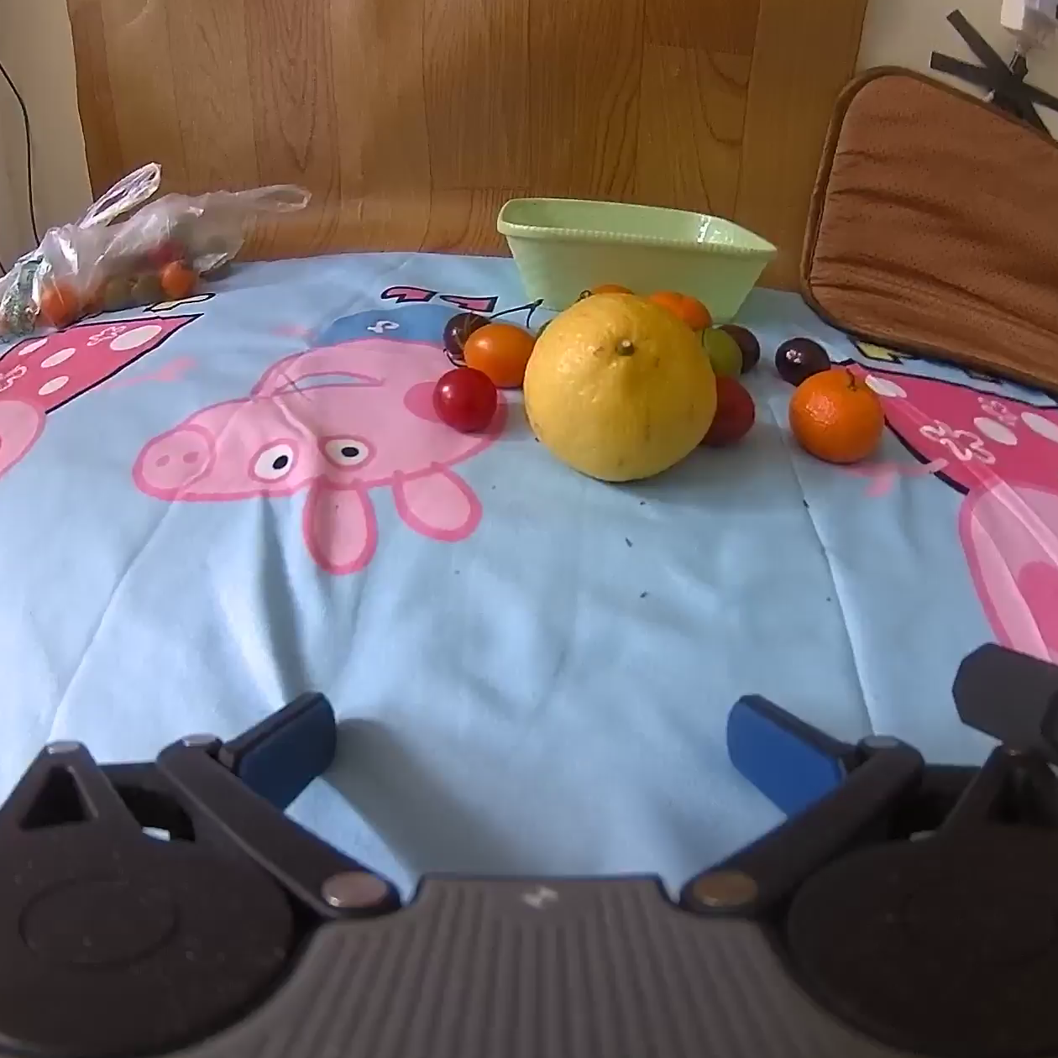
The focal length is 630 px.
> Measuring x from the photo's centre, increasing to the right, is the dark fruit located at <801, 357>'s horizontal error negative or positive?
positive
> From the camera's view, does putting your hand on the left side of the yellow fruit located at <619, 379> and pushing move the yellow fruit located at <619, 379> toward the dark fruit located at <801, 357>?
yes
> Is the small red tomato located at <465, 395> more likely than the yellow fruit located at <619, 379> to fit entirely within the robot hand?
yes
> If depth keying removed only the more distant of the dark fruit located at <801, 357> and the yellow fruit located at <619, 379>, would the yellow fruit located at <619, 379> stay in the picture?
yes
